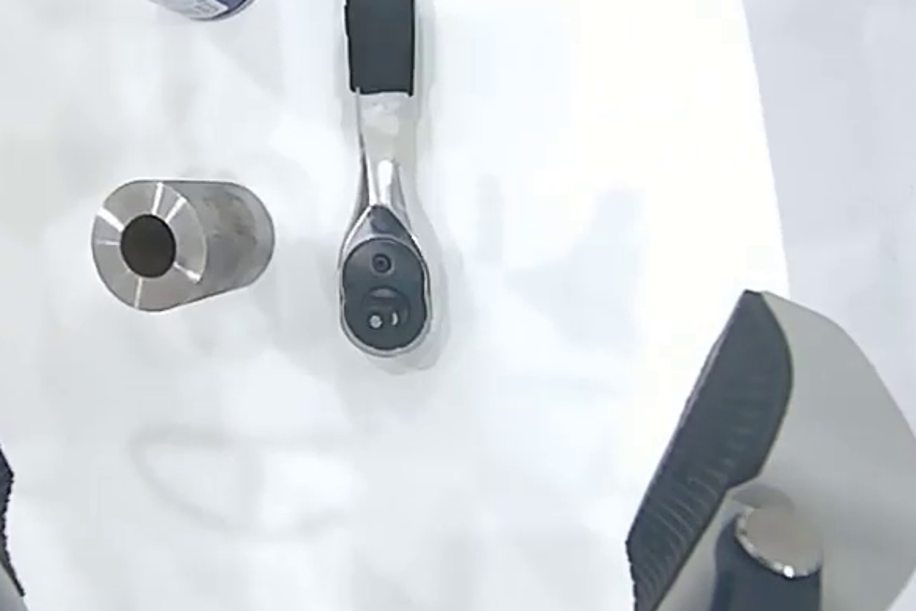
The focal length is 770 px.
Operator: Can you confirm whether the metal cylinder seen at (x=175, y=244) is narrower than 7 cm? Write 1 for yes and 0 for no.
Robot: 1
Operator: Tell me which way the metal cylinder should move sideways to be centred in the frame.
Robot: right
